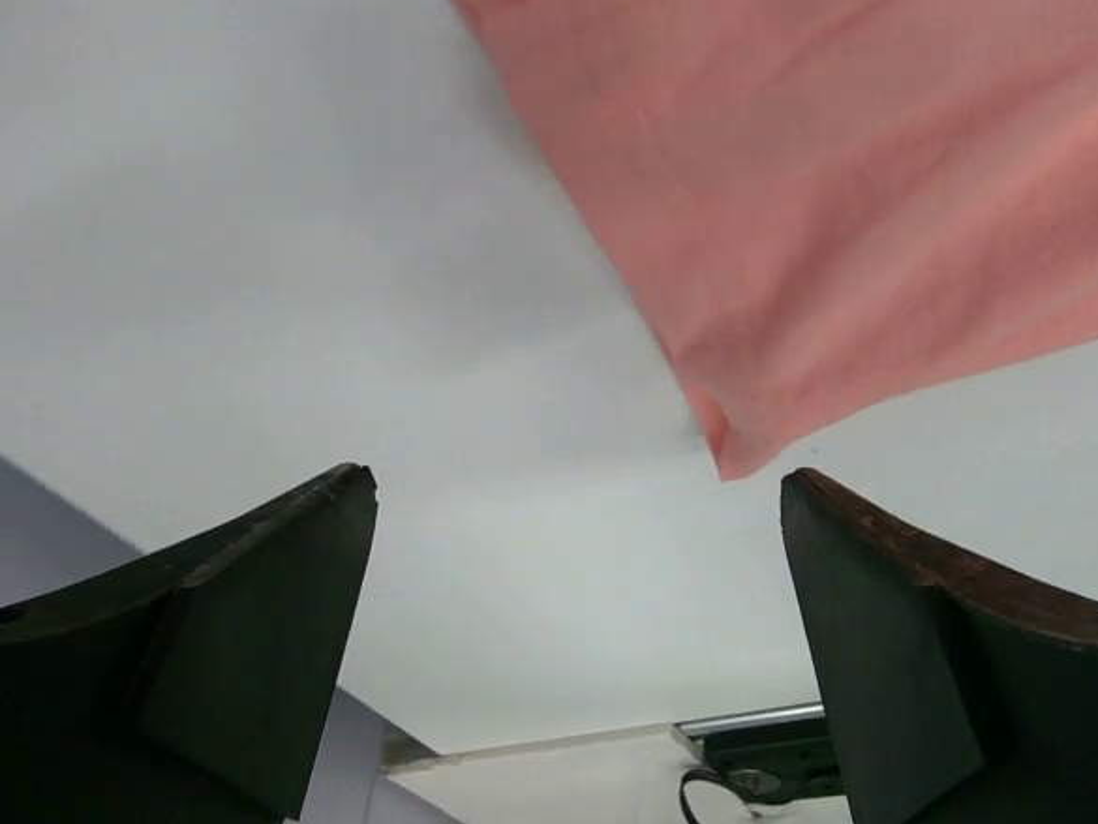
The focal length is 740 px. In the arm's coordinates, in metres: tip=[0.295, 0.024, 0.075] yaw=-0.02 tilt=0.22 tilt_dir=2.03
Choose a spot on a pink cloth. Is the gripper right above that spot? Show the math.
Pink cloth: pixel (877, 160)
Going straight down, the gripper lands at: (608, 293)
Error right in the picture ≈ 0.061 m
Error up in the picture ≈ 0.041 m
Picture right, in the arm's axes = (cos(yaw), sin(yaw)) = (cos(-0.02), sin(-0.02)) = (1.000, -0.020)
Picture up, in the arm's axes = (-sin(yaw), cos(yaw)) = (0.020, 1.000)
Move = error right × picture right + error up × picture up = 0.061 × (1.000, -0.020) + 0.041 × (0.020, 1.000) = (0.062, 0.040) m
Goal = tip + move = (0.295, 0.024) + (0.062, 0.040) = (0.357, 0.064) m
Distance to move = √(0.062² + 0.040²) = 0.074 m
Lined up (within 0.02 m)? 0.074 ≥ 0.02, so no
